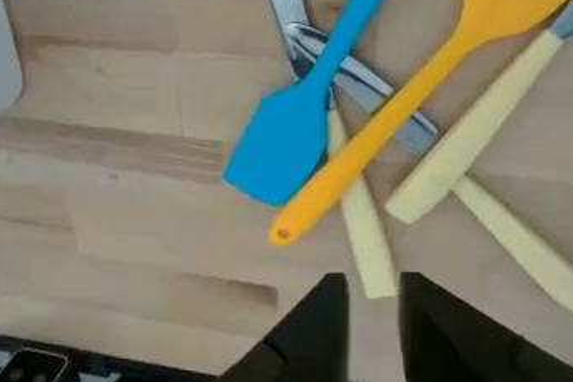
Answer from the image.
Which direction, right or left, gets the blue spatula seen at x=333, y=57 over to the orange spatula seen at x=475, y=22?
right
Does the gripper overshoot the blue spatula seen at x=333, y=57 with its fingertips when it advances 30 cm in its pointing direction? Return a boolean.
true
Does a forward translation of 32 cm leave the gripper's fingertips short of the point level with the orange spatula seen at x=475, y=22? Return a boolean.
false
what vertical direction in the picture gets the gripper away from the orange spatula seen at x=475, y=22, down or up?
down
